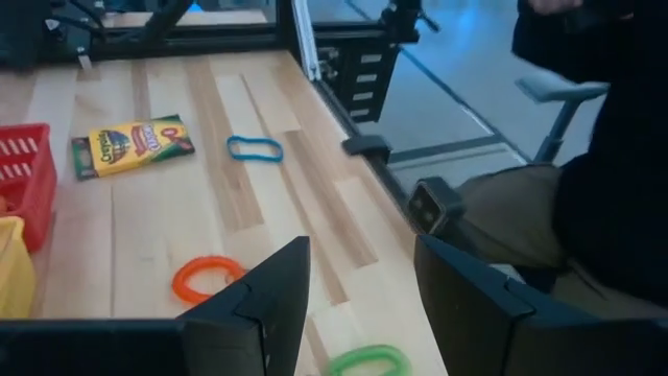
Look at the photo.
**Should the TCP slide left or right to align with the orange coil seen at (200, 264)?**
I'd say left.

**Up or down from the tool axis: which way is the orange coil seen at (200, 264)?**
It's down in the gripper's frame.

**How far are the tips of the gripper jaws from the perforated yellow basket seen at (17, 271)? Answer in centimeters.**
24.8 cm away.

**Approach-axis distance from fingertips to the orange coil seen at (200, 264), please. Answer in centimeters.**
About 15.1 cm along the axis.

